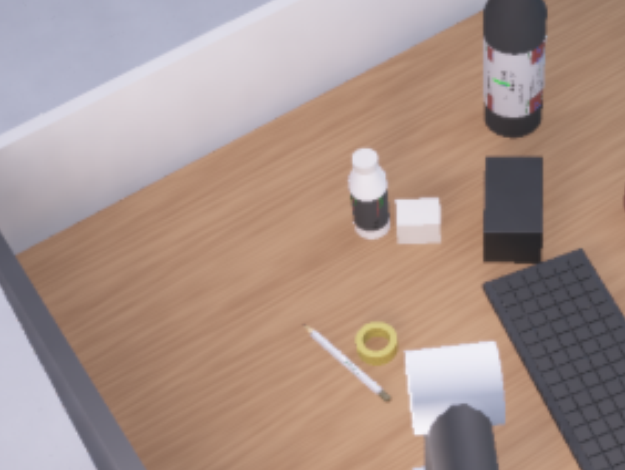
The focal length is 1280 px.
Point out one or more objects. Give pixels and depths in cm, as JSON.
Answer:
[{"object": "bottle", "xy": [515, 45], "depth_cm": 151.3}]

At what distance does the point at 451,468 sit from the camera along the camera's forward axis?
0.827 meters

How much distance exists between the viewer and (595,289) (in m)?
1.468

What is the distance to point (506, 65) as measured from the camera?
1543 mm

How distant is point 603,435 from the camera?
1.353 meters

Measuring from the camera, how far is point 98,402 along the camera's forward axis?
47.20 inches

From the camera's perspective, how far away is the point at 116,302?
155.3cm

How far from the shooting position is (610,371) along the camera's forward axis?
1.400 meters
